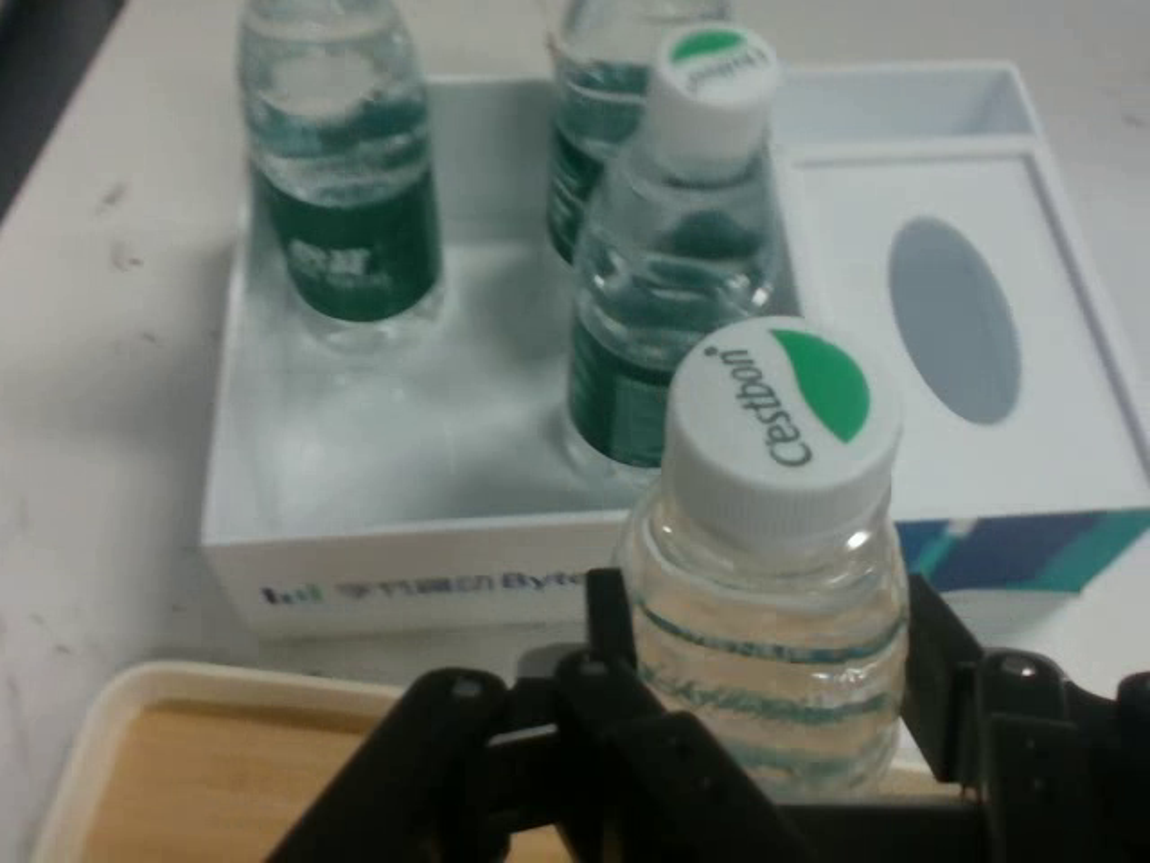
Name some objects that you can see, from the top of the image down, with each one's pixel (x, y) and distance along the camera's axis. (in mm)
1. white storage box: [928, 220]; 403 mm
2. wooden tray: [171, 761]; 359 mm

